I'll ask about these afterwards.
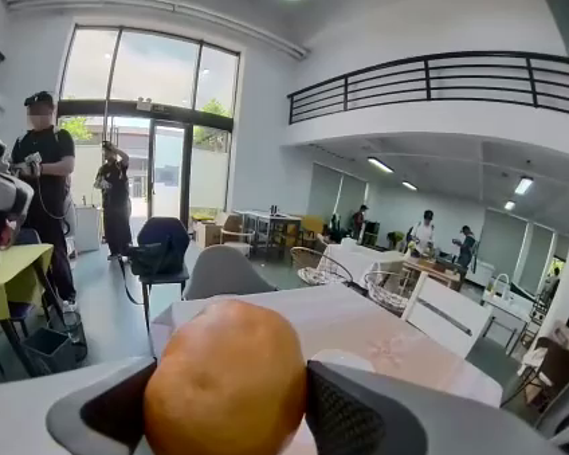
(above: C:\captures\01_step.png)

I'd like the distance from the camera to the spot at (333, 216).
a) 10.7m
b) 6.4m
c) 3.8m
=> b
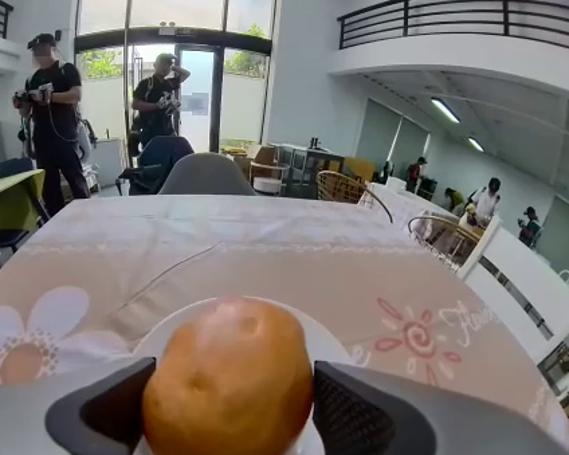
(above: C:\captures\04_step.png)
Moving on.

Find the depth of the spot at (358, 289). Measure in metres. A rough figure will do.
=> 0.2m
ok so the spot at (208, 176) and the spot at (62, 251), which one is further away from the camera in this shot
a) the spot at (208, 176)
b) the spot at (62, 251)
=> a
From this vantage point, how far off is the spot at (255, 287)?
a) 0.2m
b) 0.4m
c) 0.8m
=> a
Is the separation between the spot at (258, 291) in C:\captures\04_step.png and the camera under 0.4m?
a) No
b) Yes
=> b
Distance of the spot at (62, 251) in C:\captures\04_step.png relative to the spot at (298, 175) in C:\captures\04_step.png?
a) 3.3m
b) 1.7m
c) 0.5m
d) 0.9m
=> a
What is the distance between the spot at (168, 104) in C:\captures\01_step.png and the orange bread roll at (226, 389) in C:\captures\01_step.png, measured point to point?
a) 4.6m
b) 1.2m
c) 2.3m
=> a
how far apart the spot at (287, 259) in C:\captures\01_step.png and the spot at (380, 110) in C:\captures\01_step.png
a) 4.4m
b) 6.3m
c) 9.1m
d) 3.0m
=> d
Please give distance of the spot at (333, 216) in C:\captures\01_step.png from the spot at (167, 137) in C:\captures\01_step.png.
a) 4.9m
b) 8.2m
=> a
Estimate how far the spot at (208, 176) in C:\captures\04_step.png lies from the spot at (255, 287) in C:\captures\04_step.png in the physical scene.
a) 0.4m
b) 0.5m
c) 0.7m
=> c
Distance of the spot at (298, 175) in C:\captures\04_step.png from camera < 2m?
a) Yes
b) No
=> b
